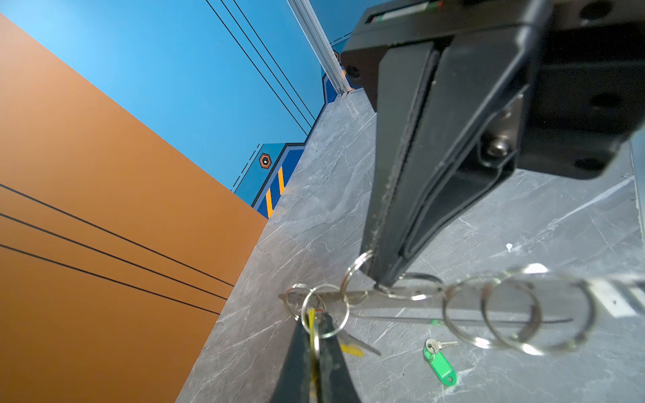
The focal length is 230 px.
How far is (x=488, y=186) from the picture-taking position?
96 mm

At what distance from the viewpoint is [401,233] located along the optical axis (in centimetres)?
7.6

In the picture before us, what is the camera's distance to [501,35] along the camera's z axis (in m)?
0.062

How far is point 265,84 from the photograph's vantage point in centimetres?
69.1

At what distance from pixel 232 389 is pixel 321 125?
2.491 ft

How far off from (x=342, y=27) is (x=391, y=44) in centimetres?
83.0

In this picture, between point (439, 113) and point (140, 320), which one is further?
point (140, 320)

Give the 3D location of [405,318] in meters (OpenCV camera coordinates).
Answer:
(0.147, 0.183, 0.364)

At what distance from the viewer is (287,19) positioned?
0.740 metres

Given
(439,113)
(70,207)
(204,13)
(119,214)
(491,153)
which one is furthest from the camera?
(204,13)

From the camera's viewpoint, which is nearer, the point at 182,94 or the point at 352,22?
the point at 182,94

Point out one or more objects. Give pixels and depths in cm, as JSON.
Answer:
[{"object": "green-tagged key", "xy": [440, 362], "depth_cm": 31.6}]

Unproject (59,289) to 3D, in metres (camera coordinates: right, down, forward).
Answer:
(-0.446, 0.152, 0.396)

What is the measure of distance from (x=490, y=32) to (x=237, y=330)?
0.644 metres

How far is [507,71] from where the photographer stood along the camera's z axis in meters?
0.060

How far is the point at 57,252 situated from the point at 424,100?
58.8 cm

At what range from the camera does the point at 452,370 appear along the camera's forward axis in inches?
12.03

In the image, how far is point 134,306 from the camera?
1.564 feet
